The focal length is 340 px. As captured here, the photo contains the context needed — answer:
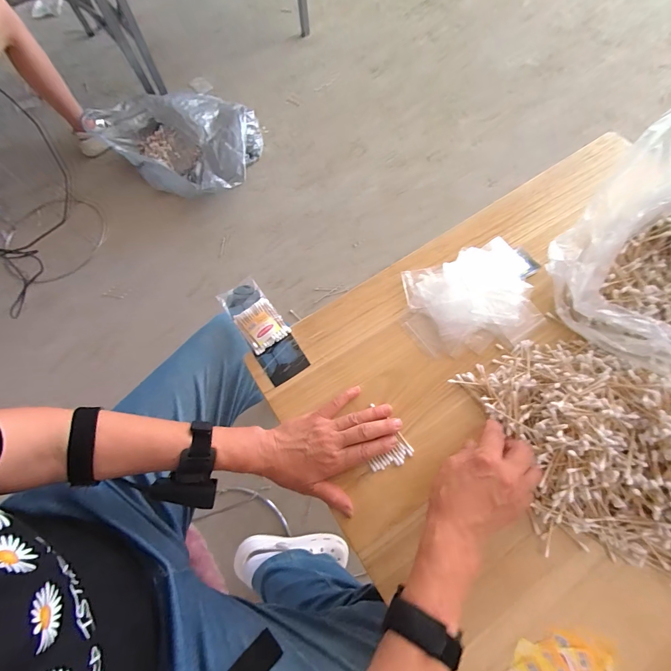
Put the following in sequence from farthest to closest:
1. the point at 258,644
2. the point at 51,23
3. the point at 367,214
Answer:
the point at 51,23, the point at 367,214, the point at 258,644

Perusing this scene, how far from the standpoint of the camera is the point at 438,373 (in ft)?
1.537

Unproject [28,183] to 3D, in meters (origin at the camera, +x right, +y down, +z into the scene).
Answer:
(-1.110, -0.548, 1.212)

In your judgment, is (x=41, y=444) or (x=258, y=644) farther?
(x=258, y=644)

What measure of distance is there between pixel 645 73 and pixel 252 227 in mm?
1759

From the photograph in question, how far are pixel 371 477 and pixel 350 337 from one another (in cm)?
19.1

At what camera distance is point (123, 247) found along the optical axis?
1.191m

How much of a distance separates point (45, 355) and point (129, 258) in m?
0.399

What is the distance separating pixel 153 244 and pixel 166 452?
1062 mm

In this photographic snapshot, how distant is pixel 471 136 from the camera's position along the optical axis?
131.2 cm

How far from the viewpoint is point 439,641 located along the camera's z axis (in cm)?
25.4

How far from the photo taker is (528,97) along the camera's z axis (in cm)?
134.4

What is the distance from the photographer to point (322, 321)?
1.641 ft

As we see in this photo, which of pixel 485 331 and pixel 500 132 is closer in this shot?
pixel 485 331

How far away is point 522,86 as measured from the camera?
4.483 feet

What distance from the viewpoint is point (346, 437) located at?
1.352 feet

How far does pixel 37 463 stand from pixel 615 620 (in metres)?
0.595

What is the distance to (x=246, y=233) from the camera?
119.0 centimetres

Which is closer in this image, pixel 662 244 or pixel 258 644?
pixel 258 644

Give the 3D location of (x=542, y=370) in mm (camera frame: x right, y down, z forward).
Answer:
(270, 45, 438)

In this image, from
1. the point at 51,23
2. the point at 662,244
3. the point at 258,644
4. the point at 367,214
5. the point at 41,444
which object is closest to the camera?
the point at 41,444

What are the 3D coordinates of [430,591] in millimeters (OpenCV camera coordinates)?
(79, 213, 279)

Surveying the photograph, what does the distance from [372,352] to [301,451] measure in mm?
168
